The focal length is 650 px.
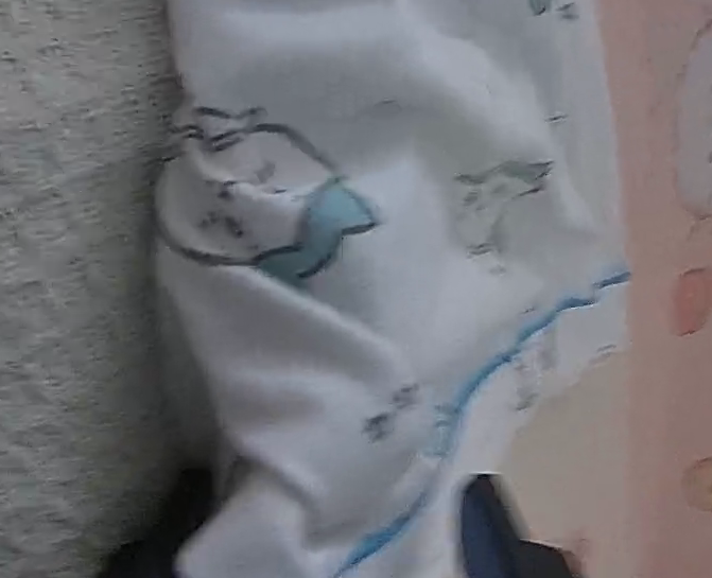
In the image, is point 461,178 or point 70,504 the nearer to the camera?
point 70,504

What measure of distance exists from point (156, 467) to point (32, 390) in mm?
26

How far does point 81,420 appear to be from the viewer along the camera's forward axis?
86mm

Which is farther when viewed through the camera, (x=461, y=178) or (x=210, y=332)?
(x=461, y=178)

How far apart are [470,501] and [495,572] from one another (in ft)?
0.056

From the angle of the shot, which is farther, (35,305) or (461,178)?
(461,178)

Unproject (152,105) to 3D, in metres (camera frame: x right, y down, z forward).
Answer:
(-0.030, -0.027, 0.090)

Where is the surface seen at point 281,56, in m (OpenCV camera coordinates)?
(-0.010, -0.030, 0.081)

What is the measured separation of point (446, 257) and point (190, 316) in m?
0.051

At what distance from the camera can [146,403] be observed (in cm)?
9.5

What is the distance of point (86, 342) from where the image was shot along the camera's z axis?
0.282 feet

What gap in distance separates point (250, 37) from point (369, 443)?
0.057m

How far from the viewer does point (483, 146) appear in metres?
0.118

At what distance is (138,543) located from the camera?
9.0 centimetres

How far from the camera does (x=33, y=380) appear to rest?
80mm

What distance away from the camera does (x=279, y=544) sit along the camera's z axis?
0.080m

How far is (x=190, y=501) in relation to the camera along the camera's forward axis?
96 millimetres

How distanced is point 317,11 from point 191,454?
0.229 feet

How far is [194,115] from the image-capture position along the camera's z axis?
81 mm

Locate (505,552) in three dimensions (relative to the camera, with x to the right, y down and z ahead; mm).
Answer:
(22, 39, 89)

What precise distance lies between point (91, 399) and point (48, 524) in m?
0.020
